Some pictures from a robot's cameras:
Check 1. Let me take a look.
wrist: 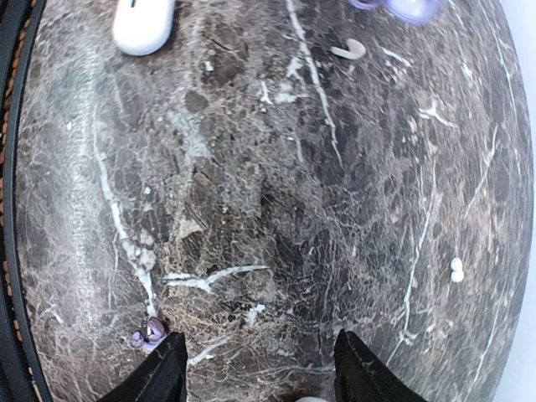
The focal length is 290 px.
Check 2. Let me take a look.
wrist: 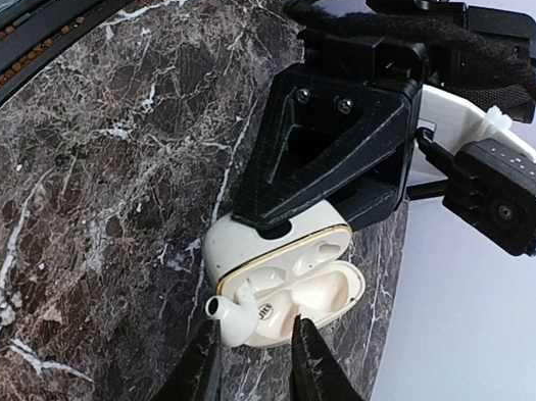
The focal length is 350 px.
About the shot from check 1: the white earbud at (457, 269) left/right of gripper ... right
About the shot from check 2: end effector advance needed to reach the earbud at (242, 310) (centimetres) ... 1.1
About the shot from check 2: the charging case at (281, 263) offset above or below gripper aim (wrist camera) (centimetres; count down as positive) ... -0.6
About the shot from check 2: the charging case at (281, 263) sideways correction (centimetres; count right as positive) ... 0.8
